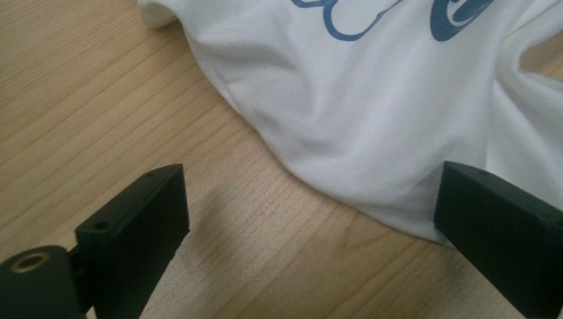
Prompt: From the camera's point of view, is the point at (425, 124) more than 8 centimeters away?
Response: yep

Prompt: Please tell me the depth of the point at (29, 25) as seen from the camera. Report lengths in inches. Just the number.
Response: 5.9

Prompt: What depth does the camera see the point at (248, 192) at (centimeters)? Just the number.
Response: 11.1

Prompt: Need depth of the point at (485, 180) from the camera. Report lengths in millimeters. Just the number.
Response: 75

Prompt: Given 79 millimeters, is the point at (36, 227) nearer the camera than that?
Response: nope

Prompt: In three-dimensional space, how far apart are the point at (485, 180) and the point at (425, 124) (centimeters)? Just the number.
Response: 3.9

